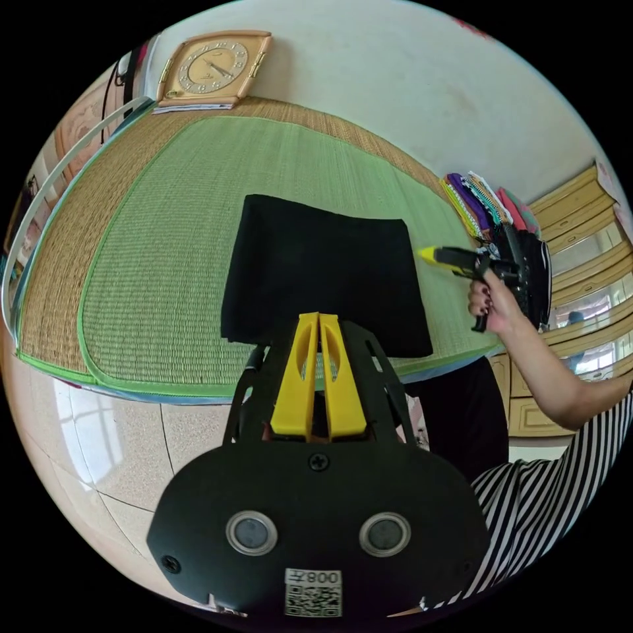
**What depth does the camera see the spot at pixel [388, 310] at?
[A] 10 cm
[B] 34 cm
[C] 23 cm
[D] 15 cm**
B

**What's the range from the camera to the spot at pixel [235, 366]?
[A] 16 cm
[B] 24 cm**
B

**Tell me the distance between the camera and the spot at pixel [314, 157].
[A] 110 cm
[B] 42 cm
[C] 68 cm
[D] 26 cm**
B

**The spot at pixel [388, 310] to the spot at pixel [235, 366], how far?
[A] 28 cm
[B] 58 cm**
A

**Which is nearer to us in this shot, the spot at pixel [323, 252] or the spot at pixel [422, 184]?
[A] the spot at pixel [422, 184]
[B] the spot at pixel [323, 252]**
B

